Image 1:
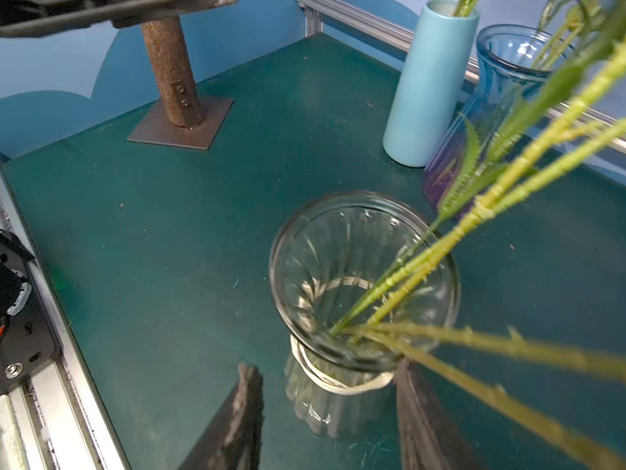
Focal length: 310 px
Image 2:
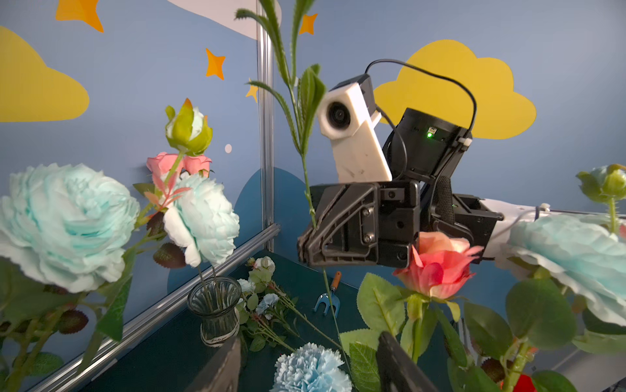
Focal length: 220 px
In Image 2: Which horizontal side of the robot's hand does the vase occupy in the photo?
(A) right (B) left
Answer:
B
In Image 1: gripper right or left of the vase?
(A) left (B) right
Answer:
A
